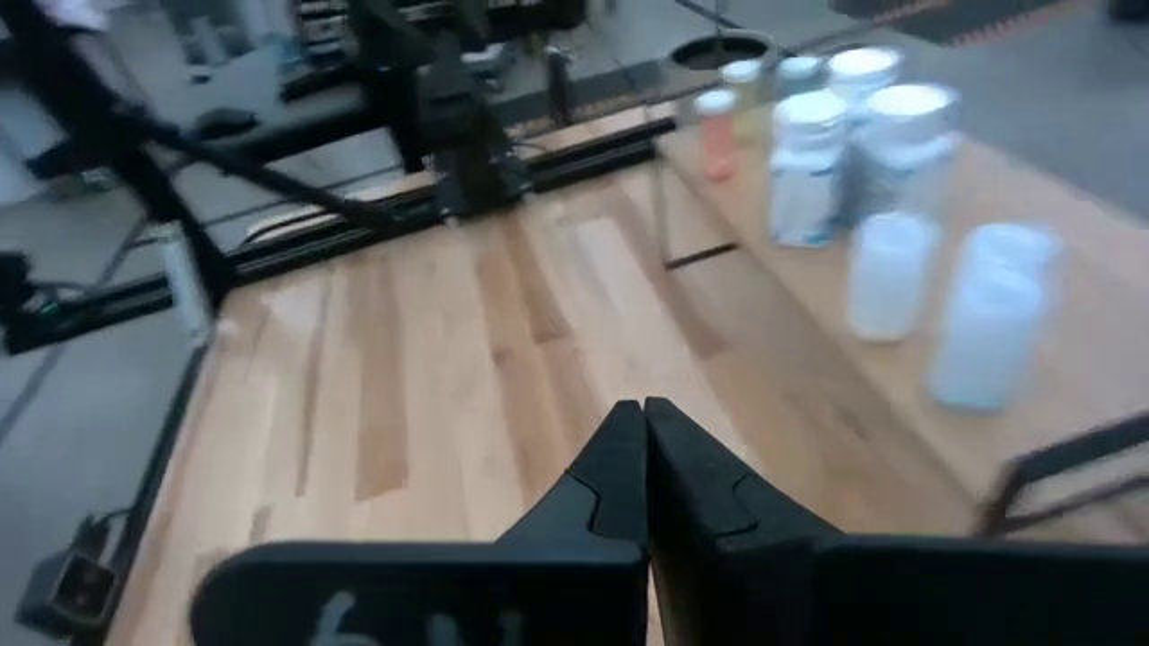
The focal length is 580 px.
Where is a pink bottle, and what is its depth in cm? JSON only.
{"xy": [715, 101], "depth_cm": 42.5}
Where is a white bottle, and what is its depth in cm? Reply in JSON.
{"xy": [812, 113], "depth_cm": 32.8}
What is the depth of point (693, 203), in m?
0.71
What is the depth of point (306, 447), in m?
0.53
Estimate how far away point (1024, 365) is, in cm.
27.9
